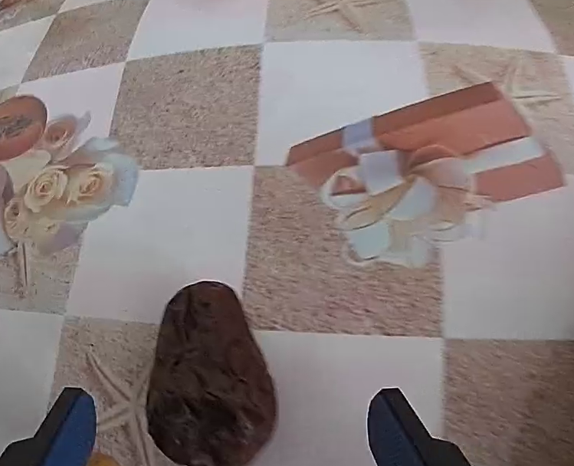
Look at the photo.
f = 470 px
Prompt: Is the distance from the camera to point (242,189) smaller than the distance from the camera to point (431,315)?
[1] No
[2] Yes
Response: 1

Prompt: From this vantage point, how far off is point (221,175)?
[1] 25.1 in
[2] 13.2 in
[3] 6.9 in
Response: 3

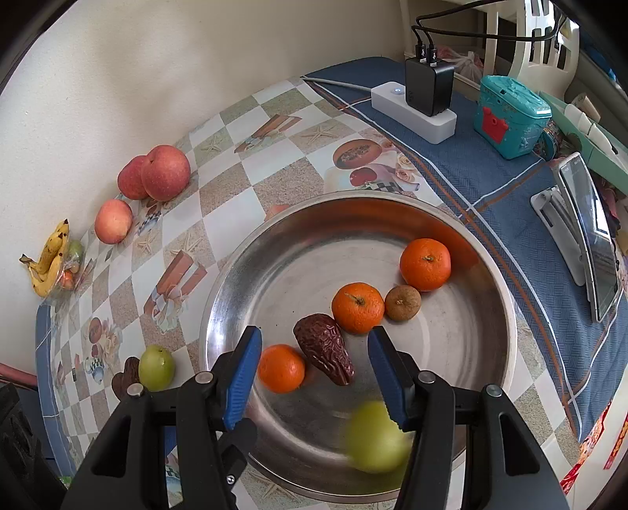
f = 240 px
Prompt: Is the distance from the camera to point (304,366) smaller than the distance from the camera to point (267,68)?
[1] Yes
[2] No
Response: 1

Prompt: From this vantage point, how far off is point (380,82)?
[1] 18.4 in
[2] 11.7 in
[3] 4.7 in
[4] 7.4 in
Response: 2

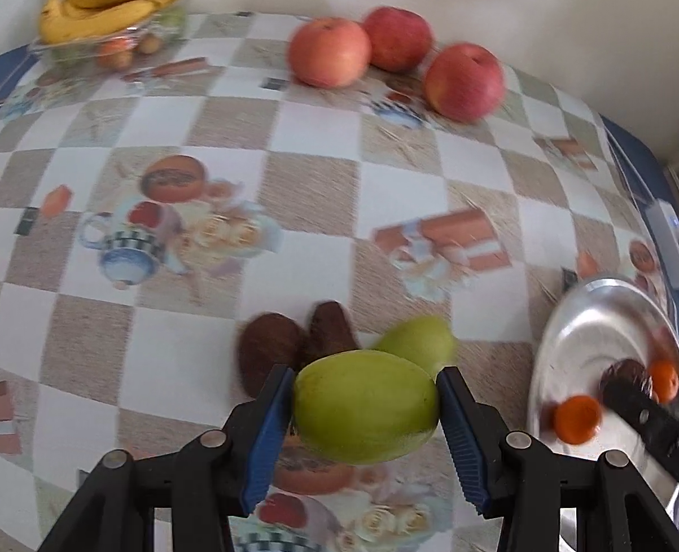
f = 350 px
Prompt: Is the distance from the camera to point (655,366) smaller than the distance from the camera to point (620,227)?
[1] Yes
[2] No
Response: 1

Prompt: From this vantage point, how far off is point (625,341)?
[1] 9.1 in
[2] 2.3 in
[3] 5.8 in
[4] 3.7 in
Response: 1

